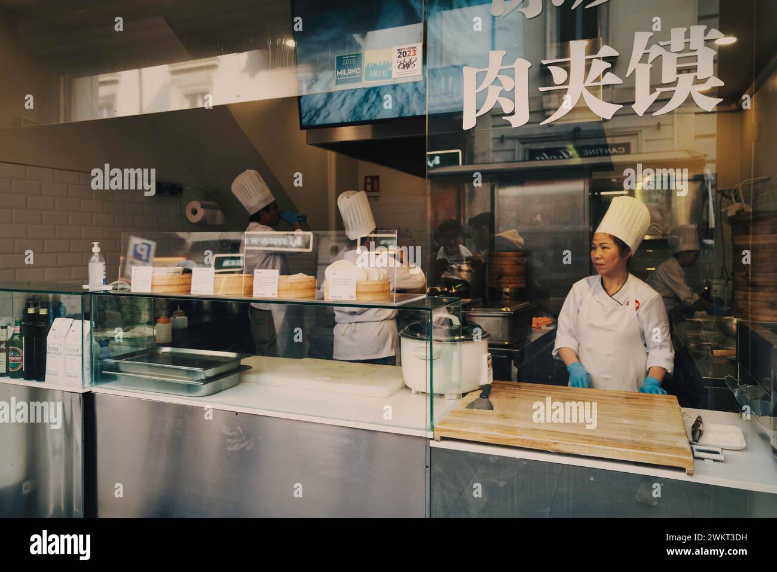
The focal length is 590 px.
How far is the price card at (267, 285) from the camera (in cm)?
184.8
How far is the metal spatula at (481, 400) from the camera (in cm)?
171.9
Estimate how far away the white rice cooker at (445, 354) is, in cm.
178.0
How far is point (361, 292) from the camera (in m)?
1.73
